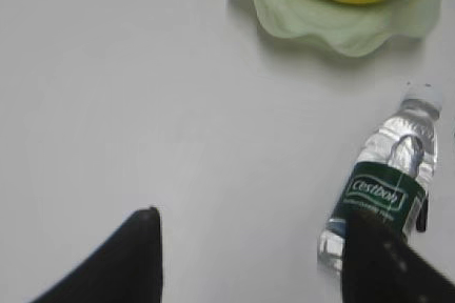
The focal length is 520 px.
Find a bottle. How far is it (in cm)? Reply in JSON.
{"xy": [393, 170], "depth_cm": 39.6}
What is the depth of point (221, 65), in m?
0.492
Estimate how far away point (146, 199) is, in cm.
43.0
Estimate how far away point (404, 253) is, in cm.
9.6
